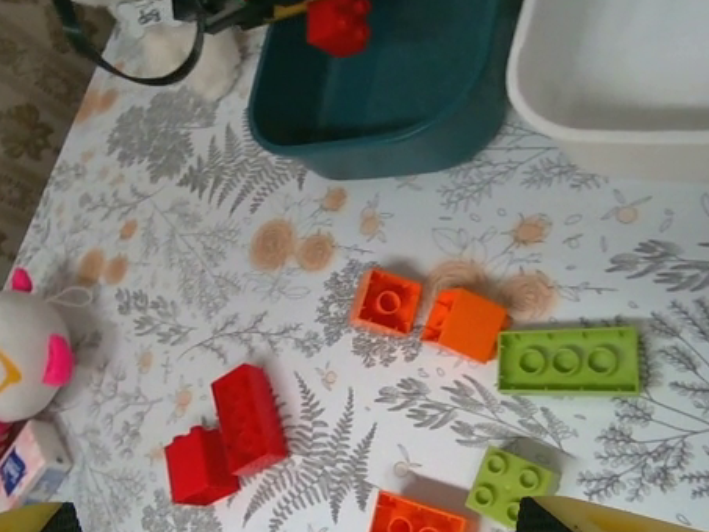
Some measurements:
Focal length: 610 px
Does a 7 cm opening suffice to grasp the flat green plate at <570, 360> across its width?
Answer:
Yes.
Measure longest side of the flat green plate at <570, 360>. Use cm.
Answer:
6.5 cm.
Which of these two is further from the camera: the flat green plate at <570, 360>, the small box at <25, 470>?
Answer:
The small box.
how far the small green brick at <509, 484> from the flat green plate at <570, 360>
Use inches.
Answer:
2.6 in.
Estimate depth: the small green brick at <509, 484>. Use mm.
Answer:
284 mm.
